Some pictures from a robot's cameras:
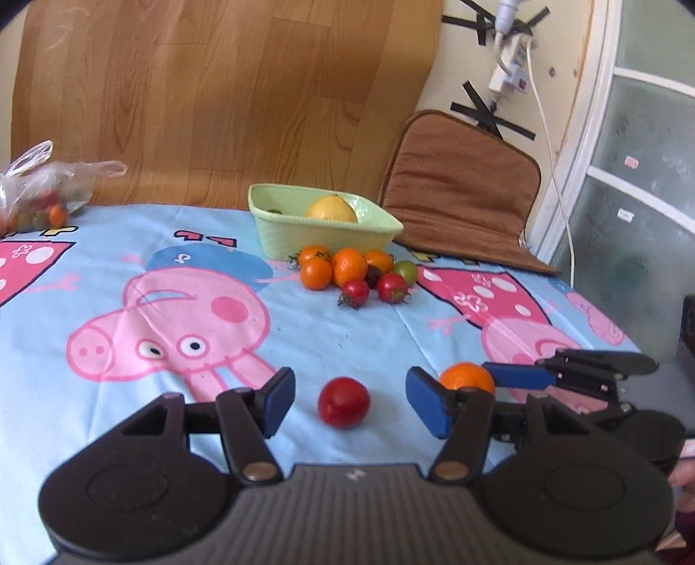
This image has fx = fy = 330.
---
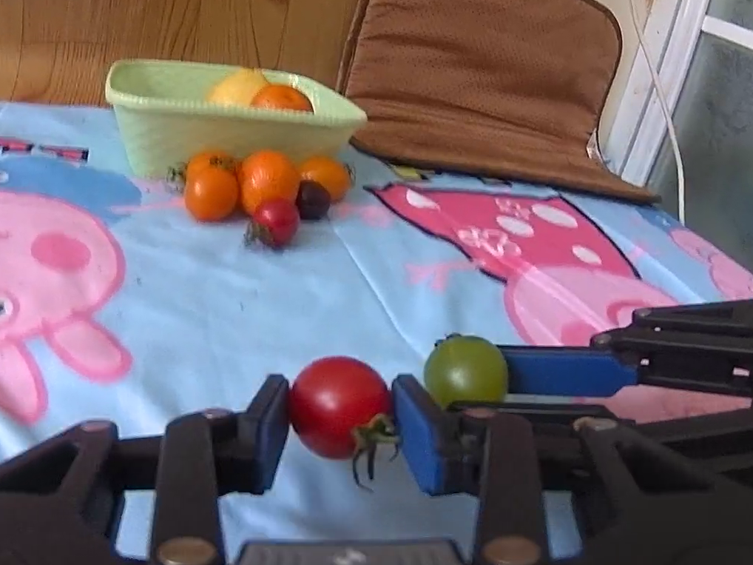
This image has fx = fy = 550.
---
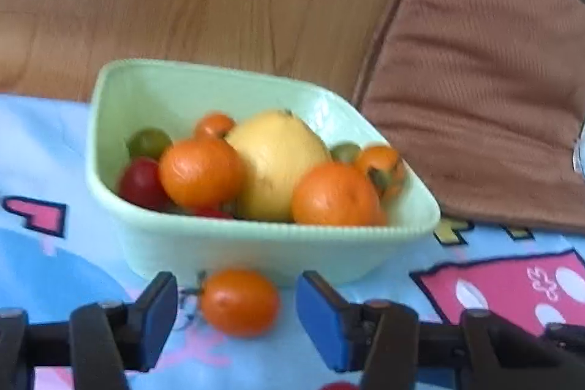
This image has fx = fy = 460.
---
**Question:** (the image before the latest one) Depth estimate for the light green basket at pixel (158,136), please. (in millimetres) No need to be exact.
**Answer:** 308

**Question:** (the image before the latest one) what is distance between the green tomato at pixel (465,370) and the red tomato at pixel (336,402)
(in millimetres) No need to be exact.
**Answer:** 57

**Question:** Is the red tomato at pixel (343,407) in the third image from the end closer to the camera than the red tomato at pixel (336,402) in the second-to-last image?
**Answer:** No.

